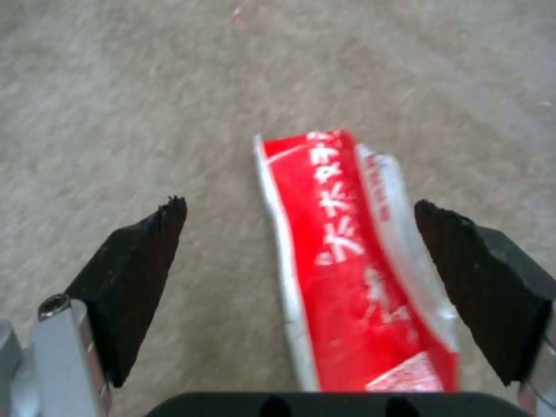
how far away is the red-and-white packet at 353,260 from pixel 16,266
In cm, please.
roughly 20.0cm
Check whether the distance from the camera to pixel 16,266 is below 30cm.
yep
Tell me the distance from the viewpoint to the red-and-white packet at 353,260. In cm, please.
About 17.8cm from the camera.
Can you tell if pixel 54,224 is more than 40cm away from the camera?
nope
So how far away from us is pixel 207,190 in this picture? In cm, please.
20.2cm.
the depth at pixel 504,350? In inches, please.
The depth is 3.1in.
